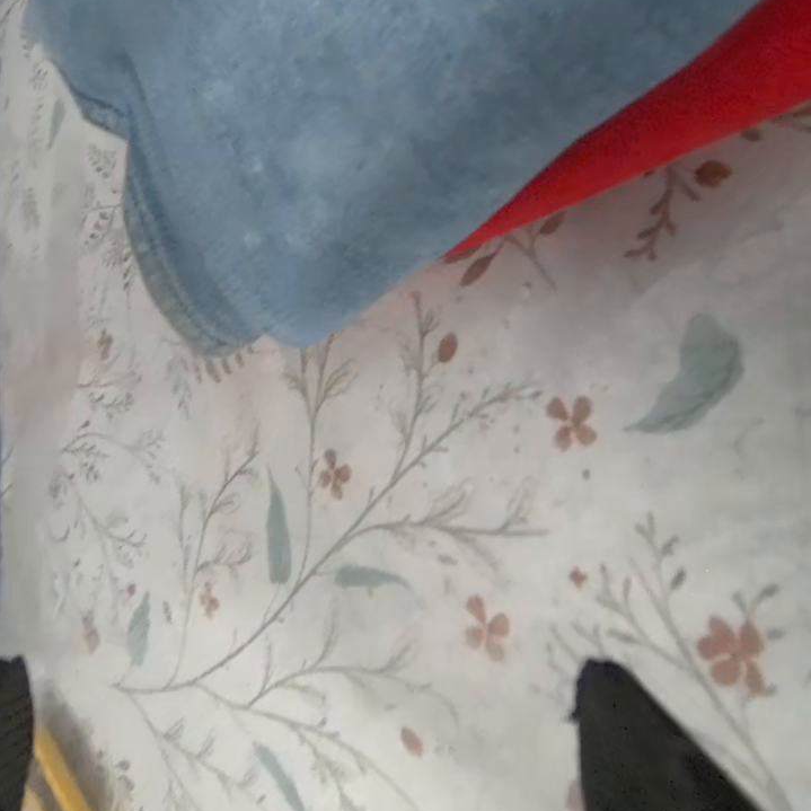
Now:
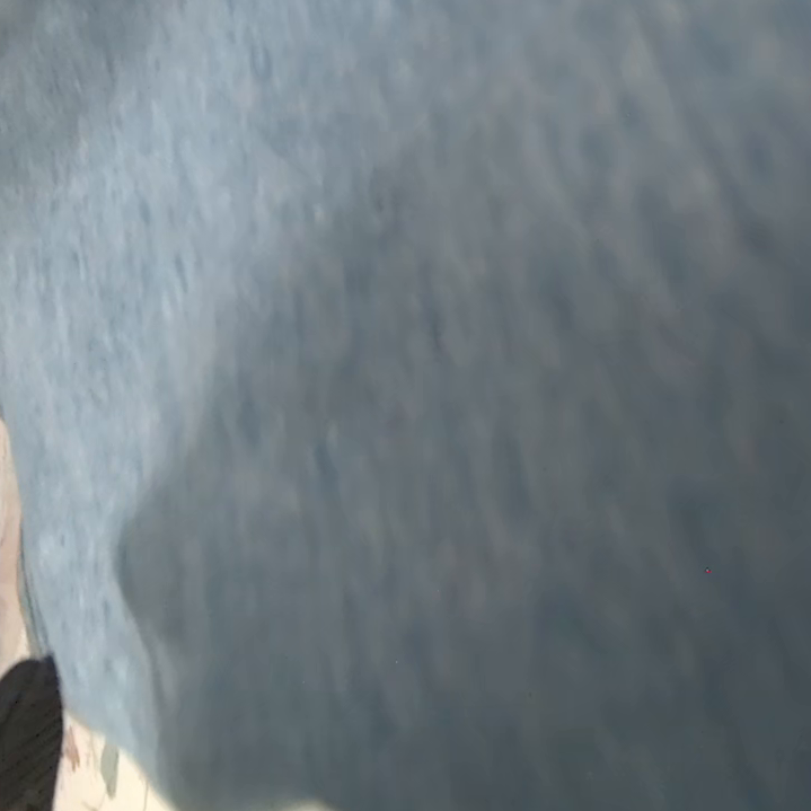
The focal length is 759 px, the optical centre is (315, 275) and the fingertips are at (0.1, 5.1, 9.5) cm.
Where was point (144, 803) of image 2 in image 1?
[180, 656]
